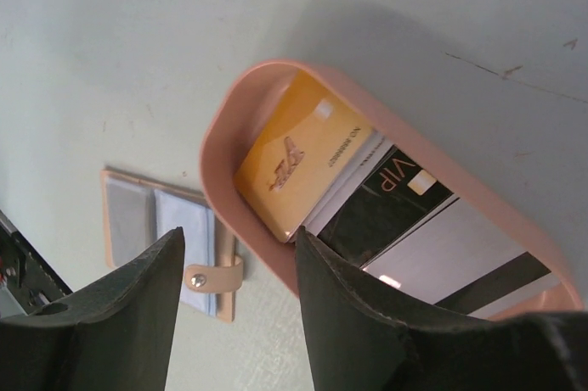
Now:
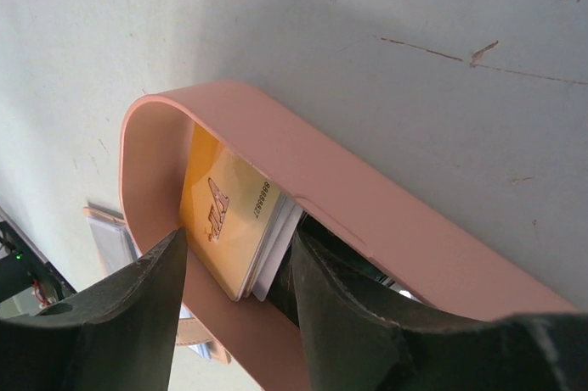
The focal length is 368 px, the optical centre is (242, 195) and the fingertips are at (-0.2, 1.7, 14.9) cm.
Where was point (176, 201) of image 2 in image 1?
[237, 158]
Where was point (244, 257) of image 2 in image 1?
[304, 204]
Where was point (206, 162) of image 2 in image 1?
[291, 122]
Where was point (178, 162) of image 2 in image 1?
[249, 125]
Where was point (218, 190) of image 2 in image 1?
[295, 146]
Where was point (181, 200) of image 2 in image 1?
[246, 157]
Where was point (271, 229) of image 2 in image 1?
[334, 183]
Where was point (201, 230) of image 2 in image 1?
[263, 182]
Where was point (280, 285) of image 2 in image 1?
[336, 227]
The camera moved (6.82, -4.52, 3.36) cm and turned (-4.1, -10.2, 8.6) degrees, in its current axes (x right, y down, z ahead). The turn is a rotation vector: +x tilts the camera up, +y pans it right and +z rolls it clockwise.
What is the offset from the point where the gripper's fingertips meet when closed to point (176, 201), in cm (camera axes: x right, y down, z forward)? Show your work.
In image 1: (237, 158)
Lens distortion: small
Without the rotation = (237, 158) rotated by (4.1, 10.2, -8.6) degrees = (295, 127)
Parallax in x = 295 - 176 = 119 px
Pixels from centre = 295 - 242 = 53 px
Depth = (focal length * move right - pixels from centre * move ahead) / parallax = (368 * 6.82 - 53 * 3.36) / 119 = (2509.76 - 178.08) / 119 = 2331.68 / 119 = 19.6 cm
Right of the camera = (x - centre x) * depth / focal length = (176 - 242) * 19.6 / 368 = -3.5 cm
Down from the camera = (y - centre y) * depth / focal length = (201 - 195) * 19.6 / 368 = 0.3 cm
Offset = (right, down, depth) - fingertips = (-3.5, 0.3, 19.6) - (-0.2, 1.7, 14.9) = (-3.3, -1.4, 4.7) cm
Between the fingers? no
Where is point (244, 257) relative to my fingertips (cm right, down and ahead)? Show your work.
In image 1: (304, 204)
Lens distortion: small
Without the rotation = (304, 204) rotated by (4.1, 10.2, -8.6) degrees = (373, 163)
Parallax in x = 373 - 244 = 129 px
Pixels from centre = 373 - 242 = 131 px
Depth = (focal length * move right - pixels from centre * move ahead) / parallax = (368 * 6.82 - 131 * 3.36) / 129 = (2509.76 - 440.16) / 129 = 2069.6 / 129 = 16.0 cm
Right of the camera = (x - centre x) * depth / focal length = (244 - 242) * 16.0 / 368 = 0.1 cm
Down from the camera = (y - centre y) * depth / focal length = (257 - 195) * 16.0 / 368 = 2.7 cm
Offset = (right, down, depth) - fingertips = (0.1, 2.7, 16.0) - (-0.2, 1.7, 14.9) = (0.3, 1.0, 1.1) cm
Between the fingers? maybe
